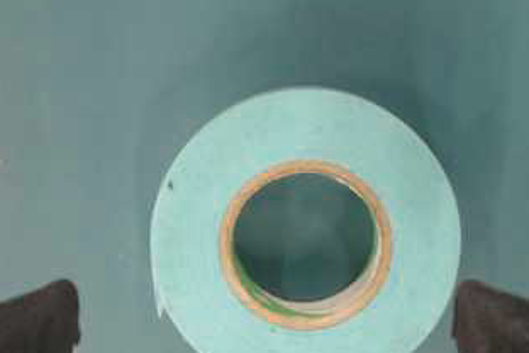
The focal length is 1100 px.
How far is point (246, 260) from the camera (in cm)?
20.1
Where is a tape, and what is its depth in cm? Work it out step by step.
Position in the image: (333, 343)
Edge pixels: (151, 240), (460, 240)
Size in the image = 460 - 151 = 309 px
Real size ~ 5.3 cm
Depth = focal length * real size / size in the image = 1100 * 5.3 / 309 = 18.9 cm
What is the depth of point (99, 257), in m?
0.203
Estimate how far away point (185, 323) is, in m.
0.192
